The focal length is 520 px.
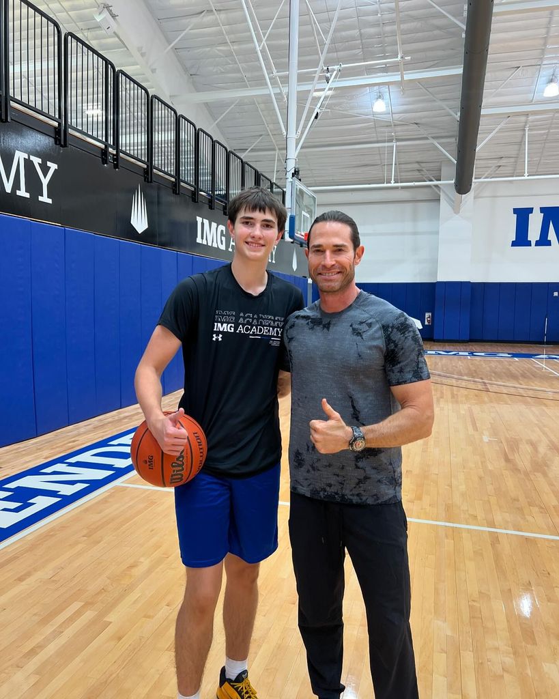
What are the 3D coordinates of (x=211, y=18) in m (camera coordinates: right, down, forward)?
(-1.50, -7.29, 11.47)

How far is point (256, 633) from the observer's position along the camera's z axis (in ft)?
7.83

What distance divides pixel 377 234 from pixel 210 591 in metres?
19.8

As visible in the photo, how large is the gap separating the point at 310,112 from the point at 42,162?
1137cm

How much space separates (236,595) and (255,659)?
55cm

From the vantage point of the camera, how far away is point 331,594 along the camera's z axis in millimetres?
1716

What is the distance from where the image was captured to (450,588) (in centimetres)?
283

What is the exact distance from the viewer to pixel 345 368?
1.59 meters

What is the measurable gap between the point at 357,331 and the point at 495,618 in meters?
1.84

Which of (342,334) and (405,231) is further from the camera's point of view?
(405,231)

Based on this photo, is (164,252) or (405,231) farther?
(405,231)

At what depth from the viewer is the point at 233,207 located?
1806 millimetres

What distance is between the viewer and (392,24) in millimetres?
11070

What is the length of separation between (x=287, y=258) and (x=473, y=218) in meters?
8.75

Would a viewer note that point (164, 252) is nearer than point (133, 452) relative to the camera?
No

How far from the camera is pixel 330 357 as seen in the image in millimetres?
1613

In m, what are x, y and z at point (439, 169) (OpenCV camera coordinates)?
(5.68, -6.40, 18.50)

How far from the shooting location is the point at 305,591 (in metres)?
1.73

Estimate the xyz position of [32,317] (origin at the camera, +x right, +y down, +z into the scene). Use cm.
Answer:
(-260, -33, 548)

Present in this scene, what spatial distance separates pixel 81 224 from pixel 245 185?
5.81 m

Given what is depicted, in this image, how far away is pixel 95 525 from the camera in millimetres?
3527

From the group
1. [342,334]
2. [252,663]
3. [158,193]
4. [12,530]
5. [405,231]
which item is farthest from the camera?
[405,231]

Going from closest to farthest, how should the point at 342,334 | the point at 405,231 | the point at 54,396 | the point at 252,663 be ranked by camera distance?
the point at 342,334, the point at 252,663, the point at 54,396, the point at 405,231
